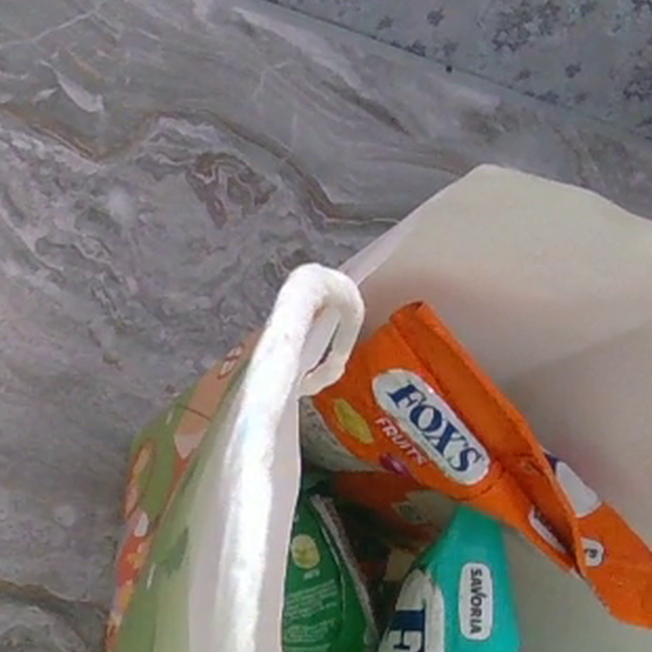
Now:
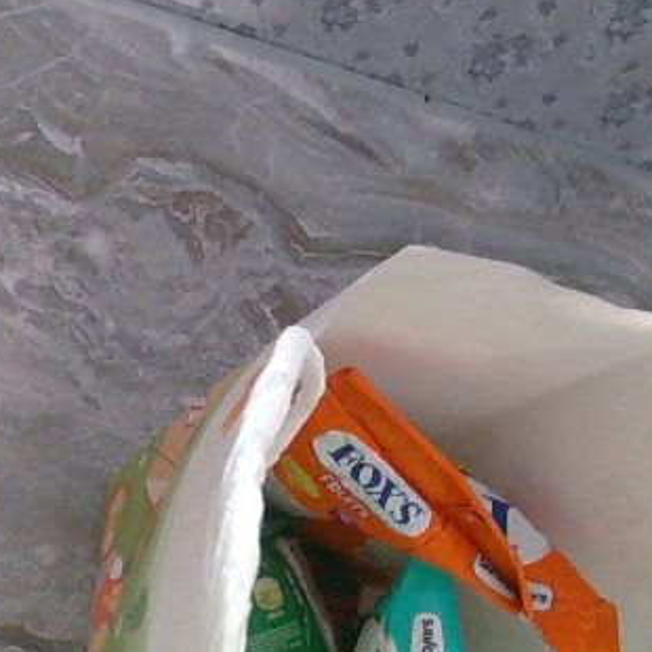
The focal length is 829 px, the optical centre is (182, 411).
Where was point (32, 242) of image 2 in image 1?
[53, 200]
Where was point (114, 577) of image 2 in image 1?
[139, 534]
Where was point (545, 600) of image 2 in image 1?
[596, 555]
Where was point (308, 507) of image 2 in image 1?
[356, 456]
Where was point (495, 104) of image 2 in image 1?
[517, 75]
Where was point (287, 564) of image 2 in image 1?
[322, 522]
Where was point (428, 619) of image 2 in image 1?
[477, 569]
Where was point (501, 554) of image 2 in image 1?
[555, 506]
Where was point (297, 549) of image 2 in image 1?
[332, 508]
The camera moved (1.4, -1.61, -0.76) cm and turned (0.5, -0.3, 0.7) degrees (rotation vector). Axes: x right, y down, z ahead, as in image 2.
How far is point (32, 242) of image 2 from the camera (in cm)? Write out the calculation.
In image 1: (53, 200)
Lens distortion: small
Corrected for the turn = (53, 200) rotated by (-0.5, 0.3, -0.7) degrees = (55, 209)
Disparity in y = 209 − 242 = -33 px
Pixels from centre = 209 − 411 = -202 px
Depth = (focal length × move down − pixels from centre × move ahead) ÷ disparity = (829 × (-1.61) − (-202) × (-0.76)) ÷ (-33) = (-1334.69 − 153.52) ÷ (-33) = -1488.21 ÷ (-33) = 45.1 cm
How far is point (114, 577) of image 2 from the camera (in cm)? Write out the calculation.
In image 1: (139, 534)
Lens distortion: small
Corrected for the turn = (139, 534) rotated by (-0.5, 0.3, -0.7) degrees = (145, 542)
Disparity in y = 542 − 577 = -35 px
Pixels from centre = 542 − 411 = 131 px
Depth = (focal length × move down − pixels from centre × move ahead) ÷ disparity = (829 × (-1.61) − 131 × (-0.76)) ÷ (-35) = (-1334.69 − (-99.56)) ÷ (-35) = -1235.13 ÷ (-35) = 35.3 cm
